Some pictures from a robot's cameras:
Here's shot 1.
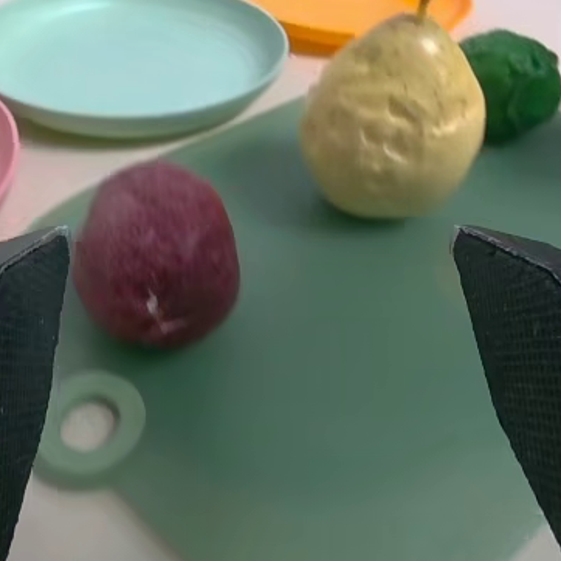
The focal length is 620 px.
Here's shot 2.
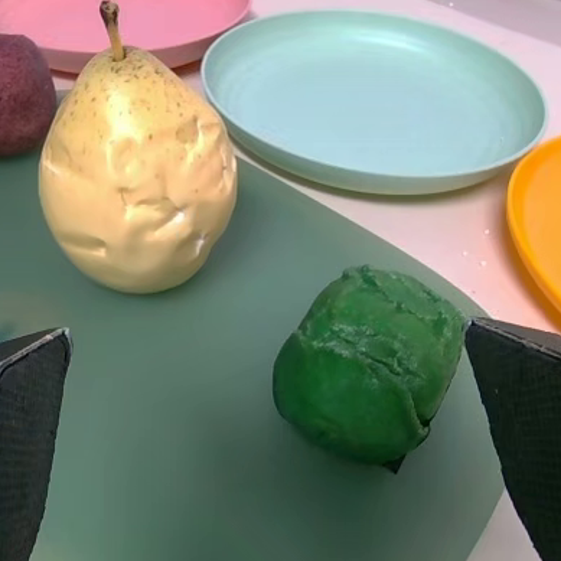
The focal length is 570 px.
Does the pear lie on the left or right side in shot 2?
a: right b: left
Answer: b
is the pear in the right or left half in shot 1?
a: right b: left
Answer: a
